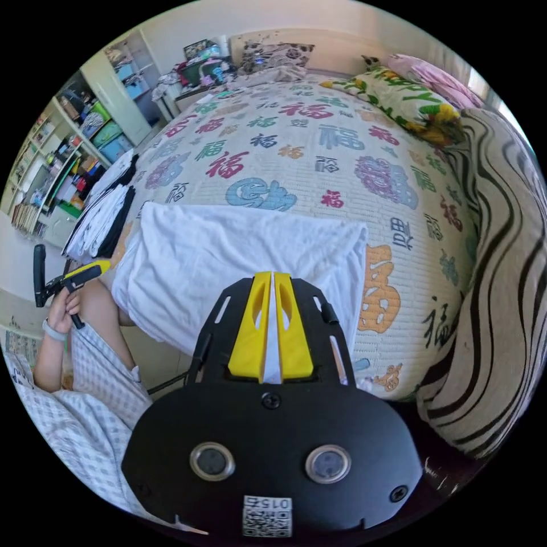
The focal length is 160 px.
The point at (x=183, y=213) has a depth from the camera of 38.1 cm.
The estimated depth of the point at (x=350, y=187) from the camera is 36.3 cm.
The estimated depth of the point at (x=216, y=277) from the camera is 34.1 cm.
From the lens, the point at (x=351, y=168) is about 37.9 cm away.
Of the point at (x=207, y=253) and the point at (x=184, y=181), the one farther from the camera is the point at (x=184, y=181).
